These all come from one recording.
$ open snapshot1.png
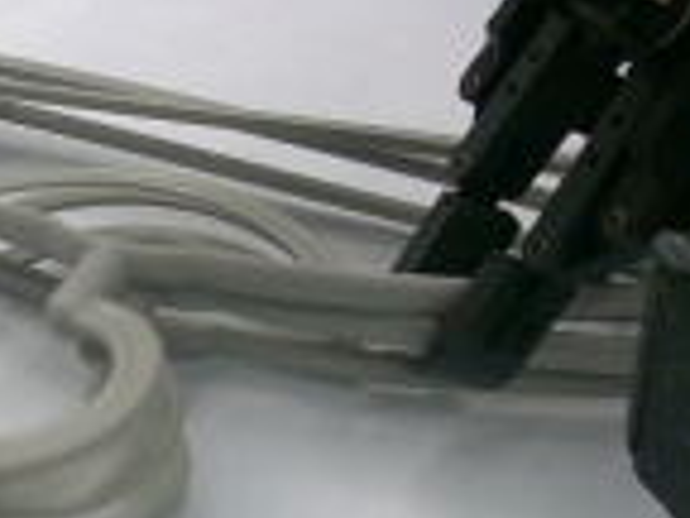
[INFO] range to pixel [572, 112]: 275 mm
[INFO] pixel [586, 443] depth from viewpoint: 302 mm
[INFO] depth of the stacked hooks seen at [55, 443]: 224 mm
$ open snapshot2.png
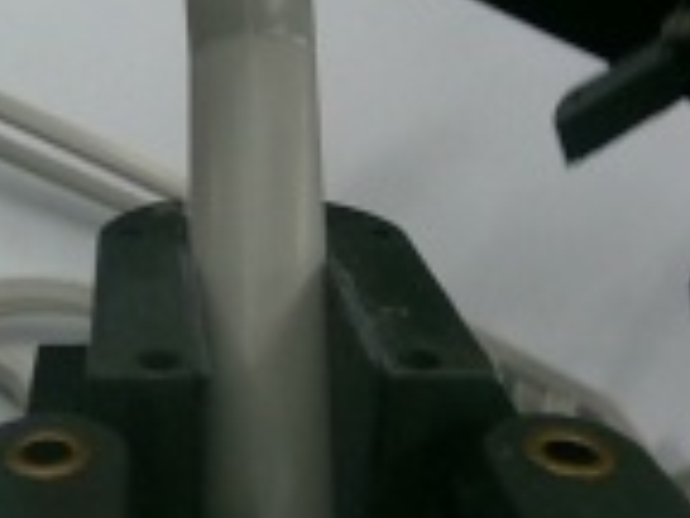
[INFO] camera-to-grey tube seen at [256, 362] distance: 94 mm
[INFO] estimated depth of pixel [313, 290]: 98 mm
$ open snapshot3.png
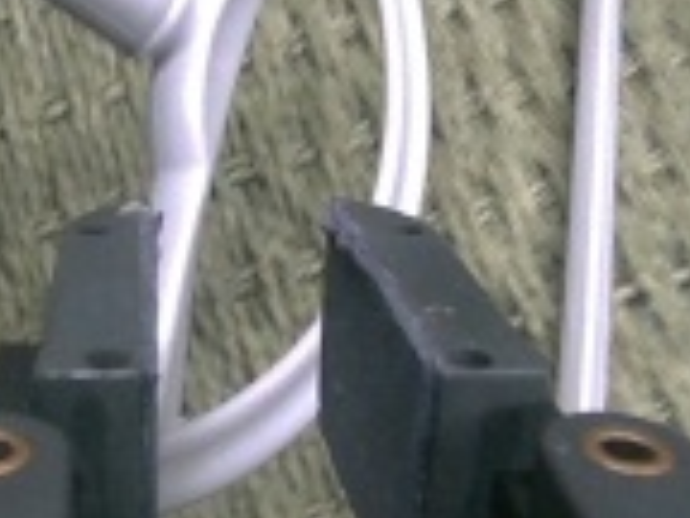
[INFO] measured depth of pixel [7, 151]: 203 mm
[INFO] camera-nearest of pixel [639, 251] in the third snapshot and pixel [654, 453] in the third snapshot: pixel [654, 453] in the third snapshot
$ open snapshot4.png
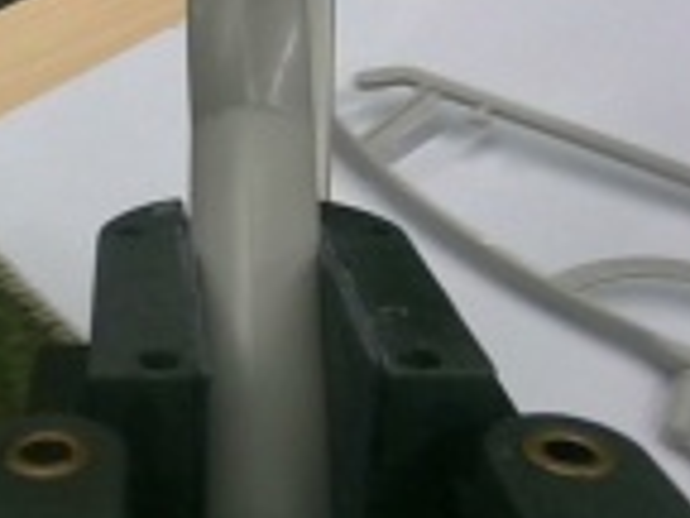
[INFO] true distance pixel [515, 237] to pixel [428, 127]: 74 mm
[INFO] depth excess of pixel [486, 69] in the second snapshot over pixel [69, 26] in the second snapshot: 80 mm
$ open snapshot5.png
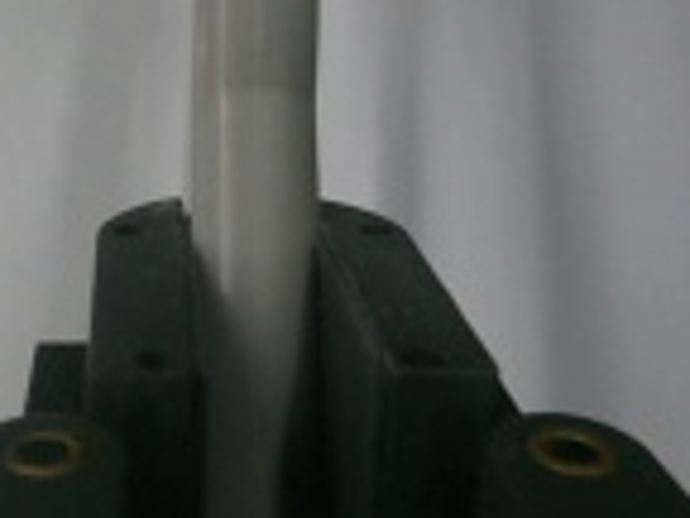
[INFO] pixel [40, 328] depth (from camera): 201 mm
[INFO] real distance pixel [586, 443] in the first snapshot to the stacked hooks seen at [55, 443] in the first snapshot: 150 mm
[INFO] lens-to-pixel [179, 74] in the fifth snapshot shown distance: 220 mm
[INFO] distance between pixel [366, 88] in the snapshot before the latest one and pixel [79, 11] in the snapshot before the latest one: 177 mm
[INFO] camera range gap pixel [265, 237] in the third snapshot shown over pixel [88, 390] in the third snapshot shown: 132 mm
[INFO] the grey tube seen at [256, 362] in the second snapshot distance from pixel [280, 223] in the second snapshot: 14 mm
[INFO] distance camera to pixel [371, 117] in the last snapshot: 209 mm
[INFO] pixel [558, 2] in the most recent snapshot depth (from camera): 213 mm
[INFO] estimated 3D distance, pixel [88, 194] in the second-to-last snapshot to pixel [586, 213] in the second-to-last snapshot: 219 mm
